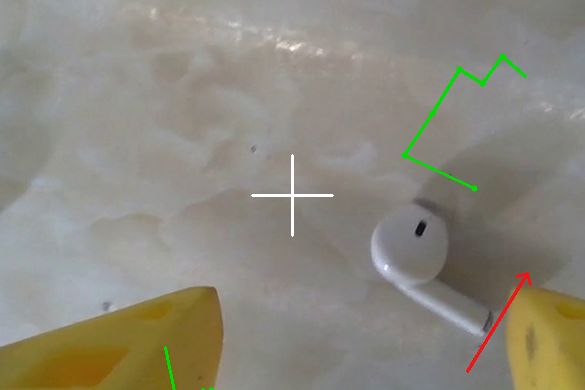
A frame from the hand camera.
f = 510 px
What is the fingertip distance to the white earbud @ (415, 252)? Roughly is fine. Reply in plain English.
Roughly 2 cm.
